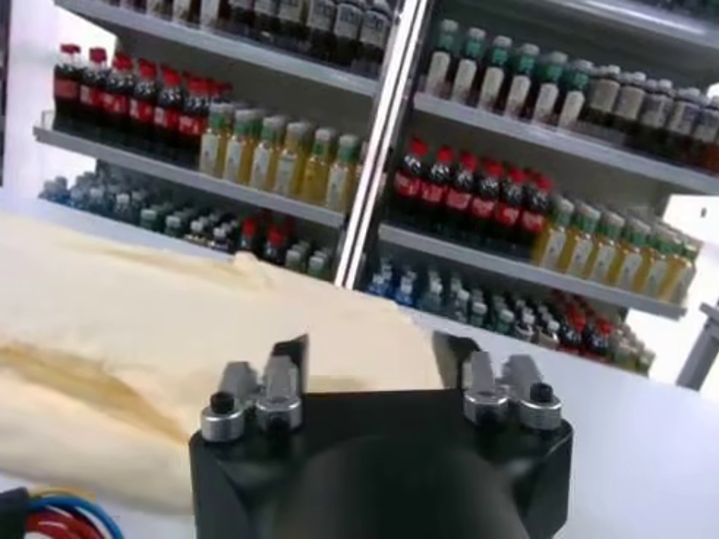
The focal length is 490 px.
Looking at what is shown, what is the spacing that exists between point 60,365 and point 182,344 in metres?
0.076

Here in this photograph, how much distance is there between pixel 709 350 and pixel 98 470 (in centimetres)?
132.6

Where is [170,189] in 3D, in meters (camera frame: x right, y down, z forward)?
(-0.616, -0.261, 1.622)

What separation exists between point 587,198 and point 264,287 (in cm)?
141.3

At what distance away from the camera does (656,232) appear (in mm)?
1288

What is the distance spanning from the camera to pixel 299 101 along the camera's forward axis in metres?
1.600

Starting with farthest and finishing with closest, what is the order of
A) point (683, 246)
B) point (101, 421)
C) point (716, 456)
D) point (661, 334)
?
point (661, 334) > point (683, 246) > point (716, 456) > point (101, 421)

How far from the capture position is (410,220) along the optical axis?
1352 mm

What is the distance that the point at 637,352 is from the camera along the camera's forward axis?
134.7 cm

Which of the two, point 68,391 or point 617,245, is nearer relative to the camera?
point 68,391

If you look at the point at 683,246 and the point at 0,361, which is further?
the point at 683,246

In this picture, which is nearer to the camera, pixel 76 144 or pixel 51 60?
pixel 76 144

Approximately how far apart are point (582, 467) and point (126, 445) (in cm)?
28.7

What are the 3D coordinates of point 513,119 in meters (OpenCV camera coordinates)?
(0.400, -0.389, 1.244)

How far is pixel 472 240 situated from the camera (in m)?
1.348

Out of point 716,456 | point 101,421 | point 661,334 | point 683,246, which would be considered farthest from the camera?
point 661,334

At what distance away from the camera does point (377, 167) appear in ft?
3.957

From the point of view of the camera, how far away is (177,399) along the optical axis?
29.1 cm

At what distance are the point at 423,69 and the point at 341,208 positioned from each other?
428 millimetres

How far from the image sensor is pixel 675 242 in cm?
128.1

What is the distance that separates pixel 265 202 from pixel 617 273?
0.994 metres

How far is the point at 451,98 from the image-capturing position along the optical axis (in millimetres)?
1291

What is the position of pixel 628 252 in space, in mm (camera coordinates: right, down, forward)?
(737, -46, 1287)
